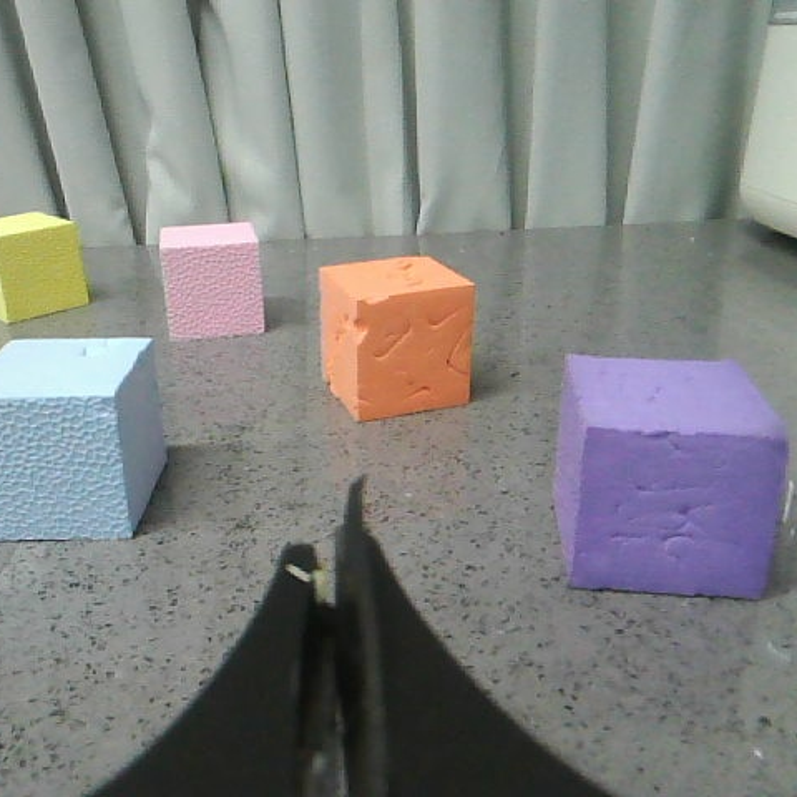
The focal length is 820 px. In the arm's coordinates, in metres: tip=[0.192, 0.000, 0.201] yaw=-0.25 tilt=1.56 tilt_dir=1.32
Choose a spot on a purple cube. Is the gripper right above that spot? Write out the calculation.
Purple cube: at (671, 474)
Spot straight below the gripper: below the image
Gap right in the image: about 0.098 m
Gap up in the image: about 0.123 m
Image right, in the arm's axes = (cos(yaw), sin(yaw)) = (cos(-0.25), sin(-0.25)) = (0.969, -0.247)
Image up, in the arm's axes = (-sin(yaw), cos(yaw)) = (0.247, 0.969)
Move = gap right * image right + gap up * image up = 0.098 * (0.969, -0.247) + 0.123 * (0.247, 0.969) = (0.125, 0.095) m
Goal = tip + move = (0.192, 0.000) + (0.125, 0.095) = (0.317, 0.095) m
Length of the move = sqrt(0.125^2 + 0.095^2) = 0.157 m
Lined up (within 0.02 m)? 0.157 >= 0.02, so no
